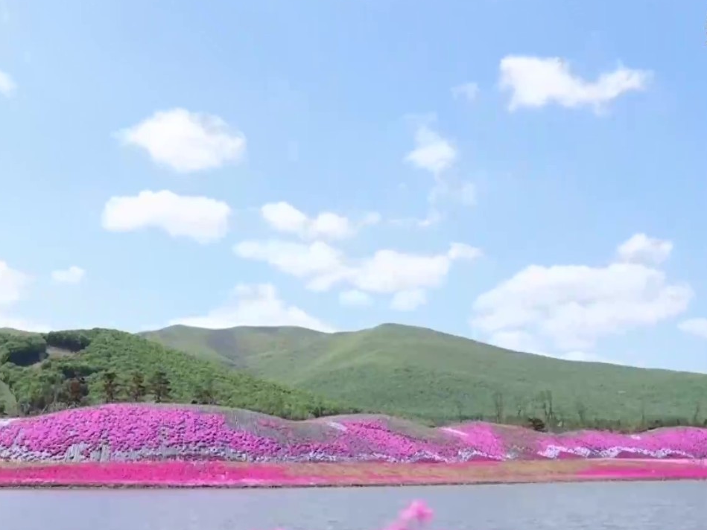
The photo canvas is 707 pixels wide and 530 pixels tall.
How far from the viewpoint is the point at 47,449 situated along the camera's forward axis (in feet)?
146

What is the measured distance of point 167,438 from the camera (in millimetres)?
46163

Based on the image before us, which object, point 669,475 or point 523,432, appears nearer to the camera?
point 669,475

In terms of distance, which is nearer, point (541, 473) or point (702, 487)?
point (702, 487)

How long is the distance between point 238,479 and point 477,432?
76.7 ft

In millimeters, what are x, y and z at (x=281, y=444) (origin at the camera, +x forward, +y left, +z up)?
(47680, 3416, -8474)

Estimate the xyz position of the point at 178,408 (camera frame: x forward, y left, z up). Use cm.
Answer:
(4921, 856, -702)

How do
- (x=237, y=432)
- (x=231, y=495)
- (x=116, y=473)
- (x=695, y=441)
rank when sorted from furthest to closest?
(x=695, y=441) → (x=237, y=432) → (x=116, y=473) → (x=231, y=495)

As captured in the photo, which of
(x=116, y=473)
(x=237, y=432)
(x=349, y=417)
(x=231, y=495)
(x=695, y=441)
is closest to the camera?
(x=231, y=495)

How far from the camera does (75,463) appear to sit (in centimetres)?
4208

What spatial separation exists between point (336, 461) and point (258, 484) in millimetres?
10247

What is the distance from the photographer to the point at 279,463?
4477cm

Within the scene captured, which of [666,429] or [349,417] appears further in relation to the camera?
[666,429]

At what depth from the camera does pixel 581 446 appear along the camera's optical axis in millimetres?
61666

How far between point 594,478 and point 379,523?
28.6 metres

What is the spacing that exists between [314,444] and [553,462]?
1282cm

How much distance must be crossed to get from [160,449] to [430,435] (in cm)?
1628

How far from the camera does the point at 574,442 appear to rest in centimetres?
6187

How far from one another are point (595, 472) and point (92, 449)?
2420 centimetres

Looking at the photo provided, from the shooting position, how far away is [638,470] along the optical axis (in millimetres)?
50398

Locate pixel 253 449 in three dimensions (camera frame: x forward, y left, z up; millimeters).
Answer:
(46512, 4606, -8515)

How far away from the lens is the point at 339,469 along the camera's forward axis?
4436 cm

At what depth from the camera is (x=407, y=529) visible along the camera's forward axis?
6.99 meters
